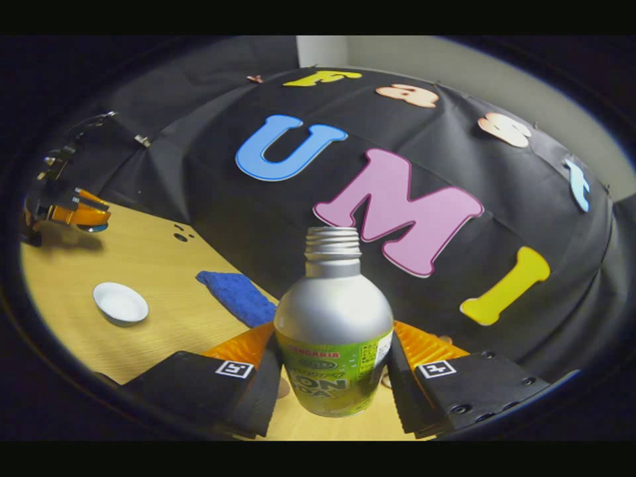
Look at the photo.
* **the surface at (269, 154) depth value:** 574 millimeters
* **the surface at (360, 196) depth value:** 512 millimeters
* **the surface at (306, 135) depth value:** 551 millimeters
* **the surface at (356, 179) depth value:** 516 millimeters
